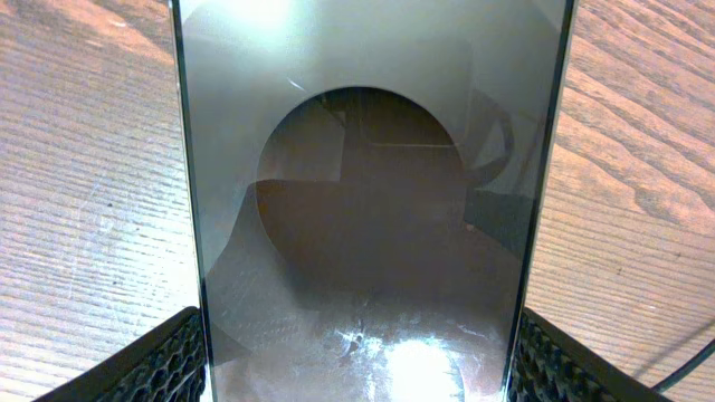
The surface at (278, 128) is at a depth of seven centimetres.
The direct distance between the surface at (467, 367) and the surface at (589, 36) works out to seventeen centimetres.
Of the surface at (467, 367) and the surface at (45, 135), the one farther from the camera is the surface at (45, 135).
The depth at the surface at (30, 89) is fifteen centimetres.
Between the surface at (569, 247) and the surface at (589, 36), the one closer to the camera is the surface at (589, 36).
Between the surface at (30, 89) and the surface at (45, 135), the distance is two centimetres.
The surface at (7, 241) has a depth from the camera of sixteen centimetres.
